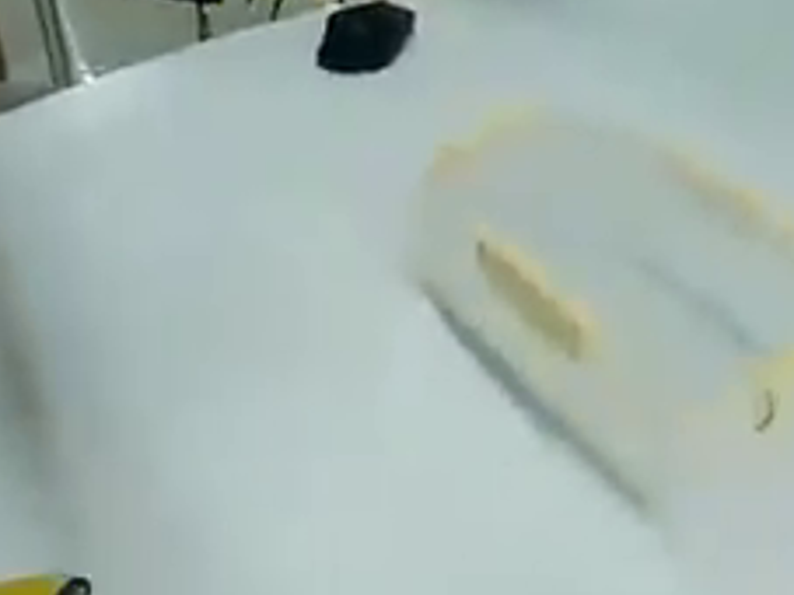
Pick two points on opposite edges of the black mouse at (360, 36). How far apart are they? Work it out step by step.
Actual size ≈ 6.7 cm
Endpoints: (323, 36), (410, 36)
Apparent size = 410 - 323 = 87 px
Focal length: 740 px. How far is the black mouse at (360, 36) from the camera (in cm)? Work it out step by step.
Depth = focal length * actual size / apparent size = 740 * 6.7 / 87 = 57.0 cm
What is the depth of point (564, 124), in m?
0.487
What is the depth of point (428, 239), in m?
0.387
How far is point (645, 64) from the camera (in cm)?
56.6
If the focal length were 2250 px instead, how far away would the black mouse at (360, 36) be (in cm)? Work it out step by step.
Depth = focal length * actual size / apparent size = 2250 * 6.7 / 87 = 173.3 cm
